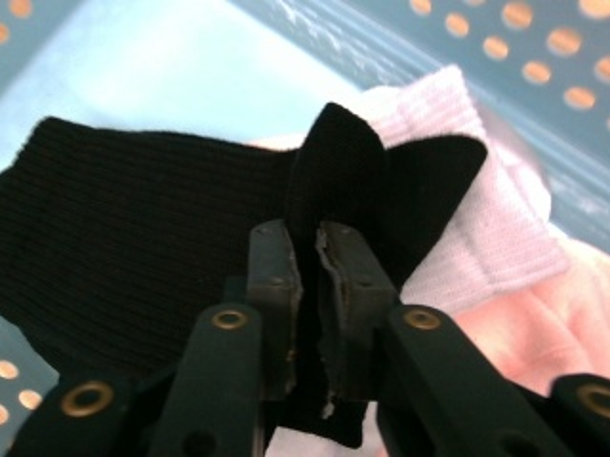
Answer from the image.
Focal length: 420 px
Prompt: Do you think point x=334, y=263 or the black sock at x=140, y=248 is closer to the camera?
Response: Point x=334, y=263.

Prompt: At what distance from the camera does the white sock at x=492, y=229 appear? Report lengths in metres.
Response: Around 0.125 metres.

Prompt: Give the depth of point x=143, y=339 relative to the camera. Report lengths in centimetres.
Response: Around 10.9 centimetres.

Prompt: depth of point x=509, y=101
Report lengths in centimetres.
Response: Around 15.5 centimetres.

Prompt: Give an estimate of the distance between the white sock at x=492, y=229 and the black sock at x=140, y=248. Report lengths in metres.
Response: Around 0.111 metres.

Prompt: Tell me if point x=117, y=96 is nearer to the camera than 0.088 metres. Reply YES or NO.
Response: NO.

